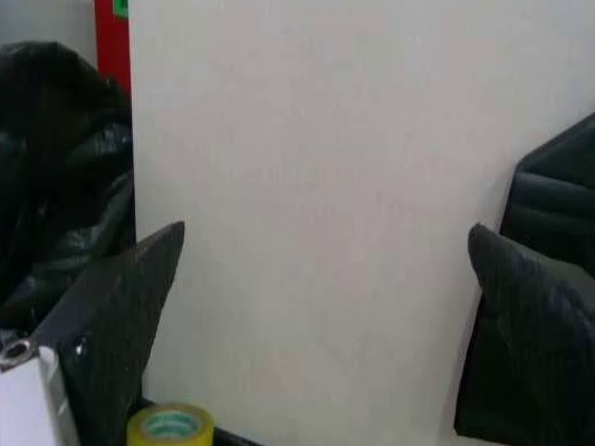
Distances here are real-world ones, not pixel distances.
The point at (x=445, y=329) lies at a distance from the point at (x=57, y=175) of about 486 mm.
The point at (x=520, y=222) lies at a distance from the point at (x=371, y=148) of about 159 mm.
The point at (x=124, y=195) lies at a distance from the point at (x=297, y=364) of about 287 mm.
The photo places the point at (x=124, y=195) at a depth of 478 mm.
In camera coordinates, the point at (x=371, y=148) has a depth of 398 mm.
Relative to the camera, the point at (x=445, y=329) sits at a depth of 430 mm.
Measured from the camera, the point at (x=297, y=364) is 490 mm away.
As far as I can tell, the point at (x=57, y=175) is 431 mm from the camera.
